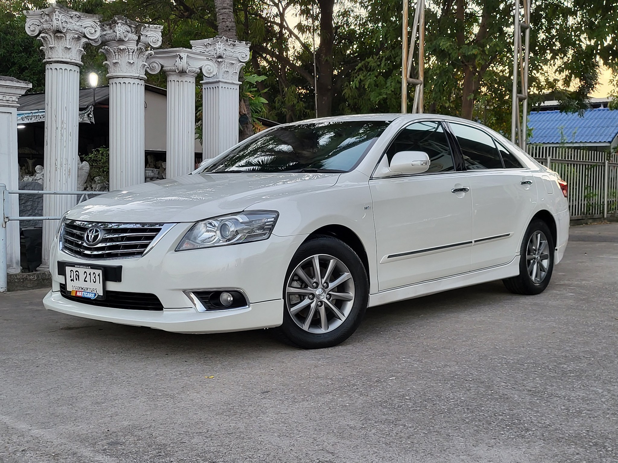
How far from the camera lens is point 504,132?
27.1 metres

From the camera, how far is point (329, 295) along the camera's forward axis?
183 inches

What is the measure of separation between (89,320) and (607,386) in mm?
3749

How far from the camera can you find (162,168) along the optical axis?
1504cm

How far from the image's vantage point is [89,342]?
489cm

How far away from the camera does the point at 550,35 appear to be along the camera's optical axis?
64.2ft

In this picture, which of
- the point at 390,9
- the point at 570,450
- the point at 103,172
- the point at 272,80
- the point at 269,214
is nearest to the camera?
the point at 570,450

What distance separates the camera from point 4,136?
25.2 feet

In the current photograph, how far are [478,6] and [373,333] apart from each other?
53.1 feet

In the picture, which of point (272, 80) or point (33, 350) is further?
point (272, 80)

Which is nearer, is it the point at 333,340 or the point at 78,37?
the point at 333,340

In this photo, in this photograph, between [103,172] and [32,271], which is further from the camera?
[103,172]

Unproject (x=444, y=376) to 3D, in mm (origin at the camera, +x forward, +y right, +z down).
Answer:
(4078, 757, 807)

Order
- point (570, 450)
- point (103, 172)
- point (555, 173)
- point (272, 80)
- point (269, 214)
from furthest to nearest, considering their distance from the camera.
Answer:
point (272, 80), point (103, 172), point (555, 173), point (269, 214), point (570, 450)

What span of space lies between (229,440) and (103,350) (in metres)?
1.86

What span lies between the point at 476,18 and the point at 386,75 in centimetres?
295

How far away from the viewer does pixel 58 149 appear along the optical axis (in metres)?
7.89

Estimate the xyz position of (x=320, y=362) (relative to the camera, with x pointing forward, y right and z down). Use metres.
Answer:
(4.38, 0.07, 0.78)

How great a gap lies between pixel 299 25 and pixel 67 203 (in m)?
16.5

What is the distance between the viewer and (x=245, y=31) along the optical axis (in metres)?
22.9

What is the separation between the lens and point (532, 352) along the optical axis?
15.2 ft

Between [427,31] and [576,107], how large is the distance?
5.86m

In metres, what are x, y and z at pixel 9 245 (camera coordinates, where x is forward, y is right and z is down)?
(7.69, -3.15, 0.15)
